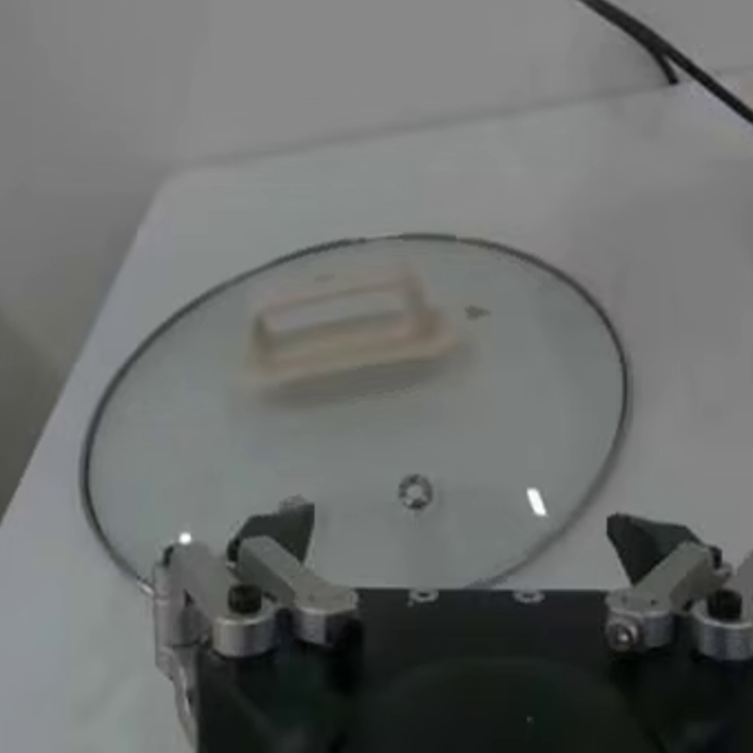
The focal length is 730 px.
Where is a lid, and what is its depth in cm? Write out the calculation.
Location: (388, 384)
Opposite edges: (99, 406), (626, 415)
Size in the image = √((626 - 99)² + (415 - 406)²) = 527 px
True size ≈ 27.8 cm
Depth = focal length × true size / size in the image = 730 × 27.8 / 527 = 38.5 cm
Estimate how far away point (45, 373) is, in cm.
74.7
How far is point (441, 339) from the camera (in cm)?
35.5
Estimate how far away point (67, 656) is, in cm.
29.0
